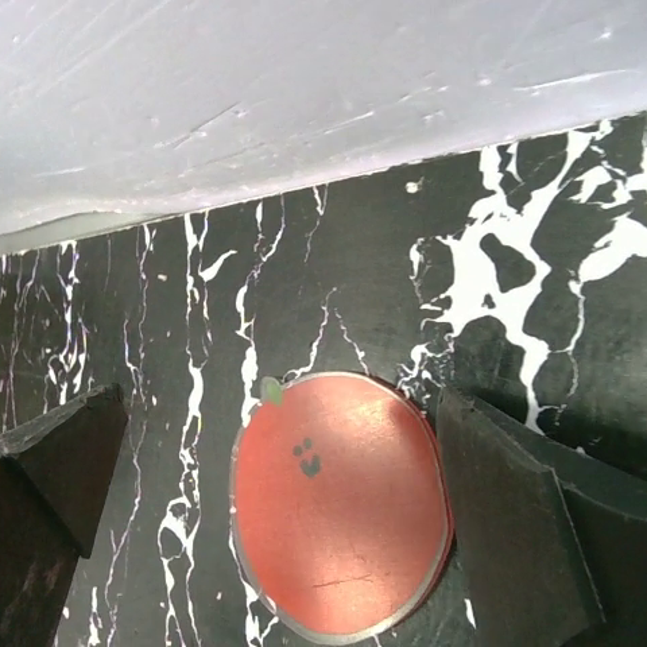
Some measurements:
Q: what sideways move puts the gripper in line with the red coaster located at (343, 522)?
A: 0.018 m right or so.
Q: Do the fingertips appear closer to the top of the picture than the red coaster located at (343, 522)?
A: Yes.
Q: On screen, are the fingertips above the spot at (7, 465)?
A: Yes.
